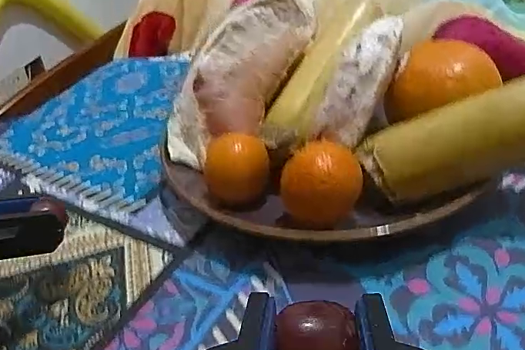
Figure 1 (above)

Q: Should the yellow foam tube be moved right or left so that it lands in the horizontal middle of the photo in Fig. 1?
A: left
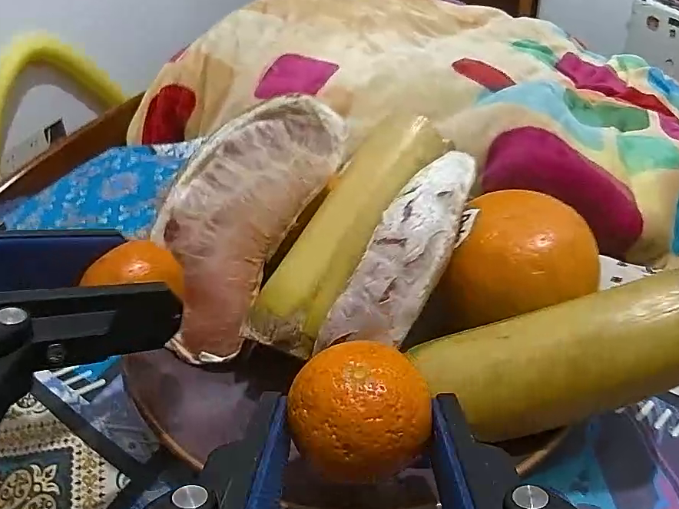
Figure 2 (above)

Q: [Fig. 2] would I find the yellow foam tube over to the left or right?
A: left
